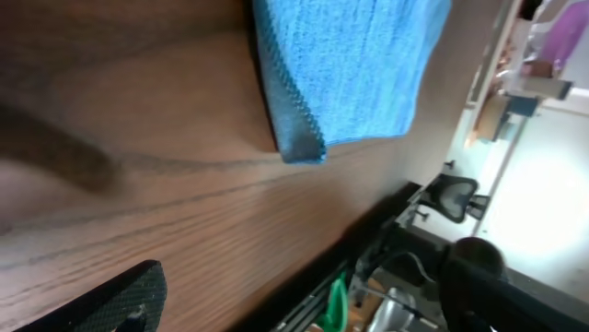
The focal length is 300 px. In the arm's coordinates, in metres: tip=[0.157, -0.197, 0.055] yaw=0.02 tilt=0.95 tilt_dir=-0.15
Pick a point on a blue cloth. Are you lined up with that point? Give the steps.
Blue cloth: at (346, 49)
Where the gripper would land if lowered straight down: (169, 192)
Offset right in the picture ≈ 0.141 m
Offset up in the picture ≈ 0.034 m
Picture right, in the arm's axes = (cos(yaw), sin(yaw)) = (cos(0.02), sin(0.02)) = (1.000, 0.020)
Picture up, in the arm's axes = (-sin(yaw), cos(yaw)) = (-0.020, 1.000)
Move = offset right × picture right + offset up × picture up = 0.141 × (1.000, 0.020) + 0.034 × (-0.020, 1.000) = (0.140, 0.037) m
New position = tip + move = (0.157, -0.197) + (0.140, 0.037) = (0.297, -0.160) m
Length of the move = √(0.140² + 0.037²) = 0.145 m
Lined up (within 0.02 m)? 0.145 ≥ 0.02, so no
